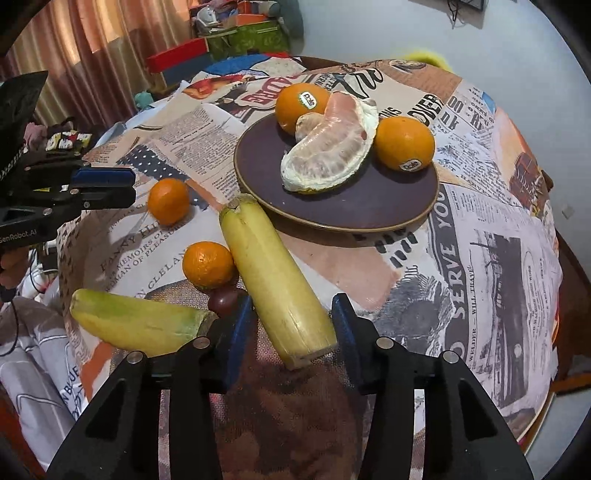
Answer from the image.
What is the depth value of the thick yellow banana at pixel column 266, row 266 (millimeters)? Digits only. 121
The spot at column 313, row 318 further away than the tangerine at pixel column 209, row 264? No
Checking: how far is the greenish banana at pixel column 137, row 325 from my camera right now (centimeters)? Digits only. 10.0
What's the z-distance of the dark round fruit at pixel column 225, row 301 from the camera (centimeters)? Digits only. 12.6
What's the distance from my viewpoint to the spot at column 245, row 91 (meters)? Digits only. 0.286
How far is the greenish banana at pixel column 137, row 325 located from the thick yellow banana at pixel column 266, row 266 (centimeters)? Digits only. 8.1
